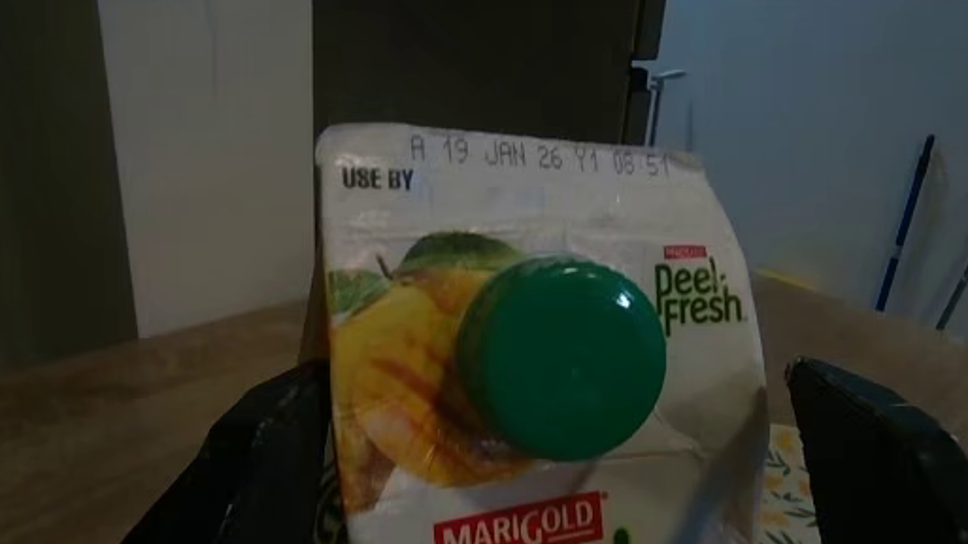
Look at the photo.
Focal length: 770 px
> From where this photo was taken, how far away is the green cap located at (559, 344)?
94 mm
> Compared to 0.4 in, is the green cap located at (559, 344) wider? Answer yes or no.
yes
